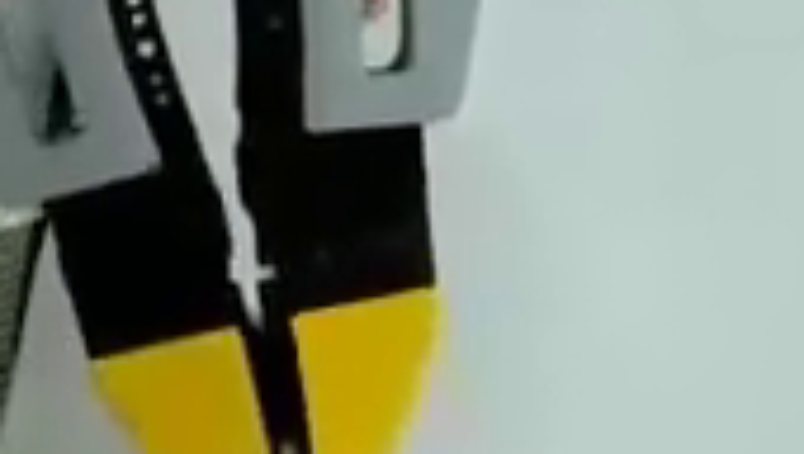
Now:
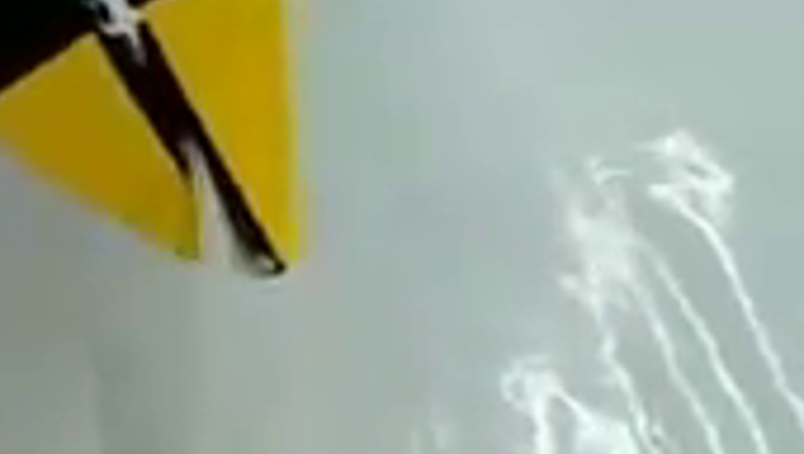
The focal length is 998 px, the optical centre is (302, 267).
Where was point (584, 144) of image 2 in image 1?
out of view
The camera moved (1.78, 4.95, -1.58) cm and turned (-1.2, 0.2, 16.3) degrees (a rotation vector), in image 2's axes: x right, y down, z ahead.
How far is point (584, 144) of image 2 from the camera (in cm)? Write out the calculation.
Same point in image 1: out of view, so can't triangulate
Depth: about 22.7 cm
